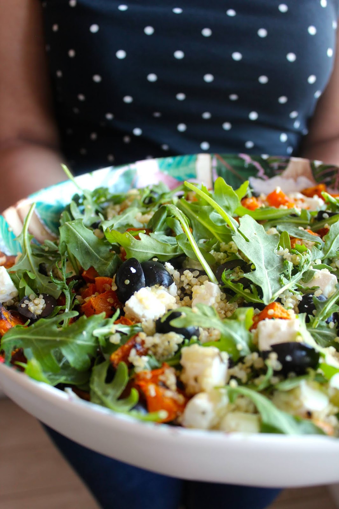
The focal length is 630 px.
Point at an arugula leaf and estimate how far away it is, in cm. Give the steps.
Pixel: (276, 416)
Opposite edges: (226, 387), (322, 434)
Apparent size = sqrt((322 - 226)^2 + (434 - 387)^2) = 107 px
True size: about 3.6 cm
Distance = focal length * true size / apparent size = 630 * 3.6 / 107 = 21.2 cm
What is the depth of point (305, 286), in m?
0.288
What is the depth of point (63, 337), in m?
0.255
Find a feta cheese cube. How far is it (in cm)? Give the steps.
Pixel: (149, 304)
Opposite edges: (123, 309), (175, 298)
Apparent size = sqrt((175 - 123)^2 + (309 - 298)^2) = 53 px
True size: about 2.2 cm
Distance = focal length * true size / apparent size = 630 * 2.2 / 53 = 26.2 cm
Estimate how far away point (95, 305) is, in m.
0.285
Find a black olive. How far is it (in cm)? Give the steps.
Pixel: (294, 357)
Opposite edges: (262, 352), (318, 361)
Apparent size = sqrt((318 - 262)^2 + (361 - 352)^2) = 57 px
True size: about 2.1 cm
Distance = focal length * true size / apparent size = 630 * 2.1 / 57 = 23.2 cm
